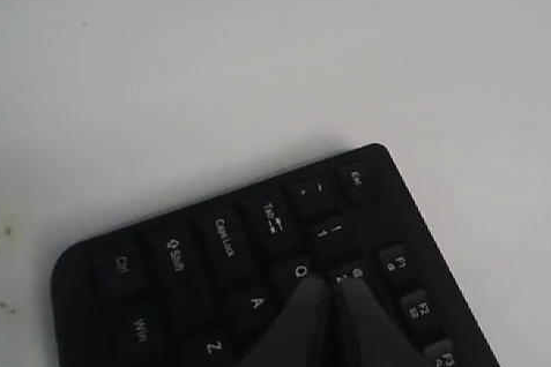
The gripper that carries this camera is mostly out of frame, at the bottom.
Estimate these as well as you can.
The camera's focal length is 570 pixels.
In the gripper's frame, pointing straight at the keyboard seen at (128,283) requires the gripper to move down.
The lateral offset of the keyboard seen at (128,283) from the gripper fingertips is 7.0 centimeters left.
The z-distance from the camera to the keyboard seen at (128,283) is 20.4 centimeters.
